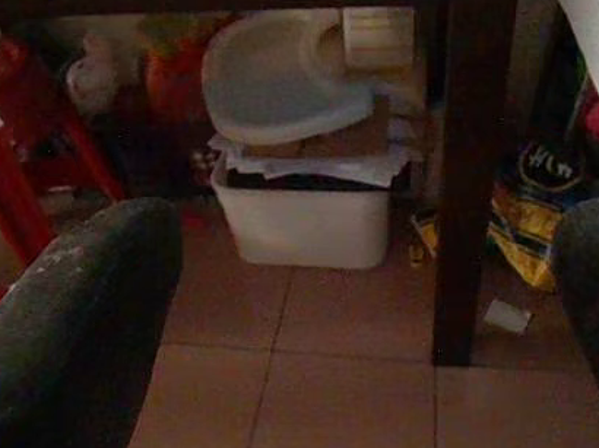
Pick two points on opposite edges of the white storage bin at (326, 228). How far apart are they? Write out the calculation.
Real size ≈ 29.5 cm
Edges: (223, 207), (388, 241)
Apparent size = √((388 − 223)² + (241 − 207)²) = 168 px
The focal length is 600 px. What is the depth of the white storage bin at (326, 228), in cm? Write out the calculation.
Depth = focal length × real size / apparent size = 600 × 29.5 / 168 = 105.4 cm
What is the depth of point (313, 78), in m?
1.086
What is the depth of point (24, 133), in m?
0.883
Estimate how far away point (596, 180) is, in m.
0.935
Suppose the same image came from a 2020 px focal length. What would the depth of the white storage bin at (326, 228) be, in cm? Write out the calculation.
Depth = focal length × real size / apparent size = 2020 × 29.5 / 168 = 354.7 cm
